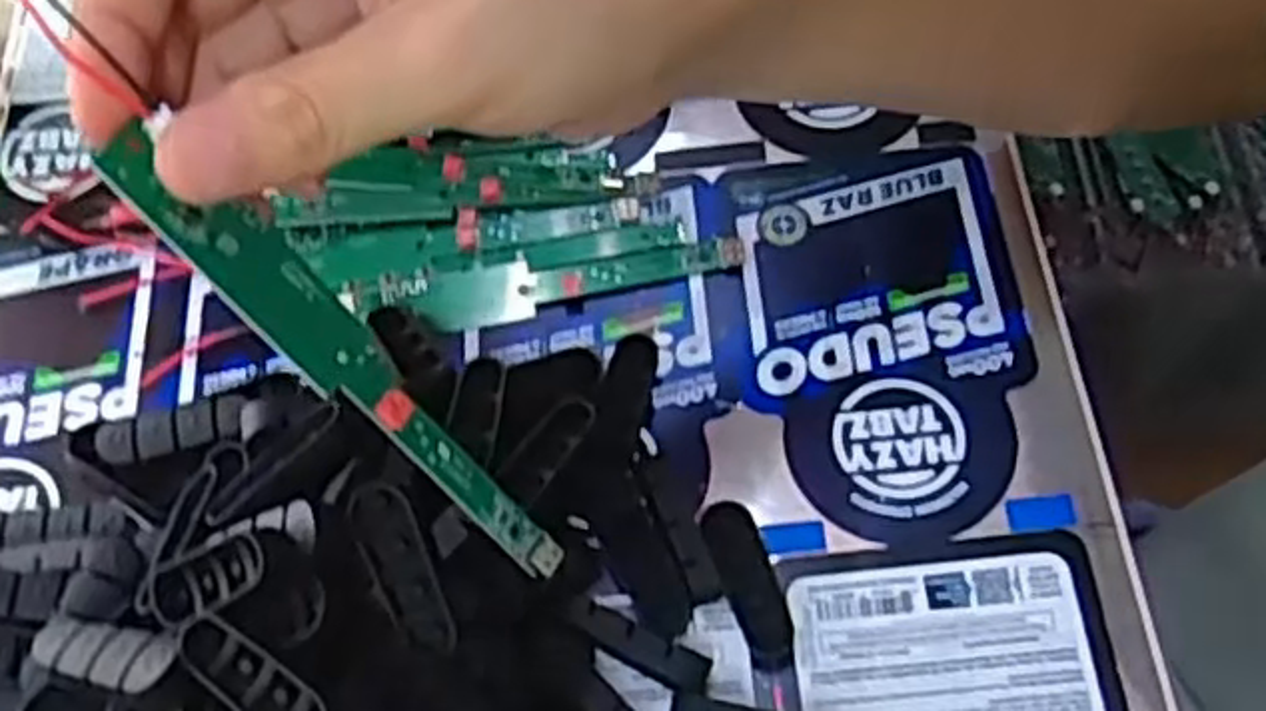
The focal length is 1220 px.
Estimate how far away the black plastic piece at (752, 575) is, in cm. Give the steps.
Endpoints: (718, 502), (782, 666)
Actual size ≈ 5.2 cm
Size in pixels = √((782 - 718)² + (666 - 502)²) = 176 px
Distance from the camera = focal length × actual size / size in pixels = 1220 × 5.2 / 176 = 36.0 cm
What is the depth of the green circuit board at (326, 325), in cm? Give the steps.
Endpoints: (117, 135), (557, 563)
Actual size ≈ 13.8 cm
Size in pixels = √((557 - 117)² + (563 - 135)²) = 614 px
Distance from the camera = focal length × actual size / size in pixels = 1220 × 13.8 / 614 = 27.4 cm
